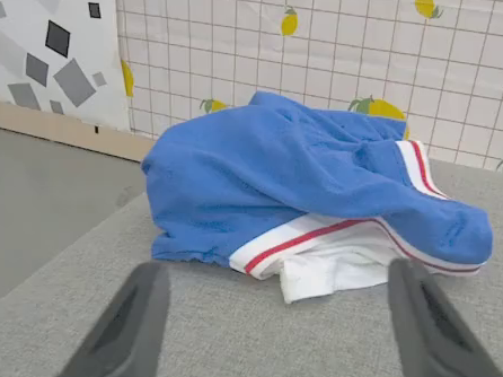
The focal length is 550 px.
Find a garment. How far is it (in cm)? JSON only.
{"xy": [294, 198], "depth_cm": 32.4}
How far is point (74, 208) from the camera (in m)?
1.153
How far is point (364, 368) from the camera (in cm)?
27.4
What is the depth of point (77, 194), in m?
1.201
